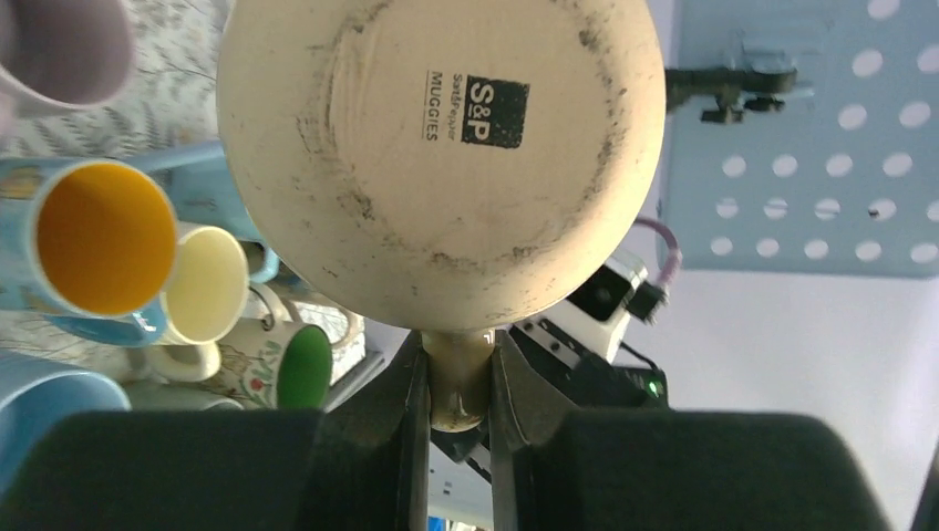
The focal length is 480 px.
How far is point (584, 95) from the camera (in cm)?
8.2
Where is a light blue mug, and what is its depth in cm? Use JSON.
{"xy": [204, 194], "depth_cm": 39.9}
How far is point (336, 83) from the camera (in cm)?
7.8
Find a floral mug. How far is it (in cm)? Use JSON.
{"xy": [275, 373], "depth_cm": 41.3}
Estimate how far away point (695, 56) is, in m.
0.416
